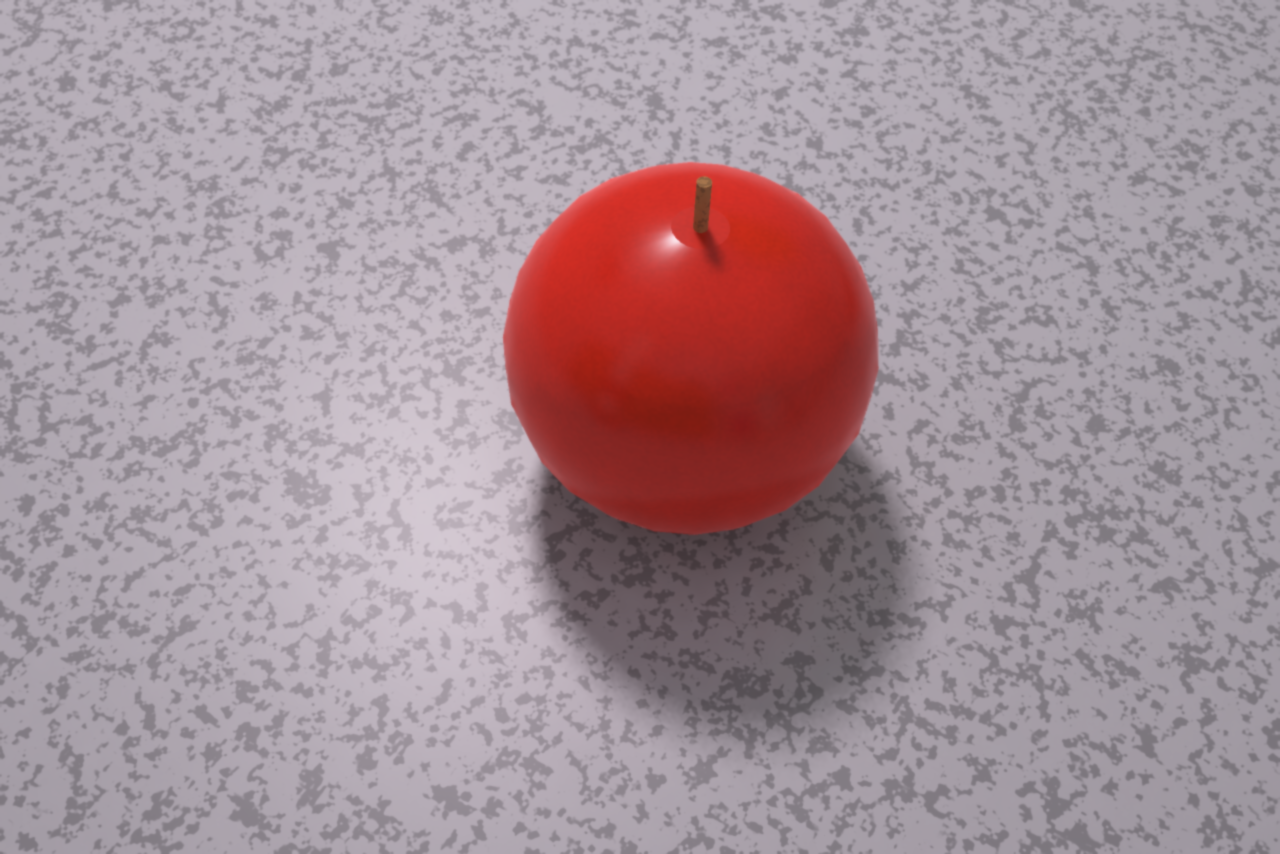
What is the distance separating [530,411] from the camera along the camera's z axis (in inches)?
9.41

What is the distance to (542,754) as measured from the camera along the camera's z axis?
0.24 meters

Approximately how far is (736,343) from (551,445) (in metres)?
0.04

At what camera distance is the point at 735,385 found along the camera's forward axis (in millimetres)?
223

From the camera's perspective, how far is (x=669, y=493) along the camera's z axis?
0.23m

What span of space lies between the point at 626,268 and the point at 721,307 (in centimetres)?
1.7

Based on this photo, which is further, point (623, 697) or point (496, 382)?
point (496, 382)

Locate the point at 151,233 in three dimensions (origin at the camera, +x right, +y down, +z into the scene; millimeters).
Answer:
(-109, -43, 311)

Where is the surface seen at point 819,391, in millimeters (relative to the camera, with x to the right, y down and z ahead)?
(29, -6, 229)

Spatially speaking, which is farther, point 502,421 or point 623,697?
point 502,421

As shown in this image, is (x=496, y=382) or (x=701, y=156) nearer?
(x=496, y=382)

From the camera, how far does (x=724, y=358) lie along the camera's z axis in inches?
8.73

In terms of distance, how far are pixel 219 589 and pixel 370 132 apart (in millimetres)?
125

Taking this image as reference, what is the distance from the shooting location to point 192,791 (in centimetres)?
23.5

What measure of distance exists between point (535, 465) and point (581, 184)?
0.261ft

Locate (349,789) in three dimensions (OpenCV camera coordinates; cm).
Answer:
(-4.9, 6.1, 23.6)

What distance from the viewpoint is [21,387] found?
0.934ft

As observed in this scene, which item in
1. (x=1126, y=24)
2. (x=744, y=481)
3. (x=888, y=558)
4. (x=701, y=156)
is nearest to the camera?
(x=744, y=481)

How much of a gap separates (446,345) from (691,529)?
0.257 ft

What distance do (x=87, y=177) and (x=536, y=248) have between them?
135 mm

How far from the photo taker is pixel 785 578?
262 mm

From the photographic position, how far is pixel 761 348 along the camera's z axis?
0.732 feet

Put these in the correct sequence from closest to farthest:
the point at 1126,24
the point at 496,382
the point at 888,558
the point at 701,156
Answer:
the point at 888,558 < the point at 496,382 < the point at 701,156 < the point at 1126,24
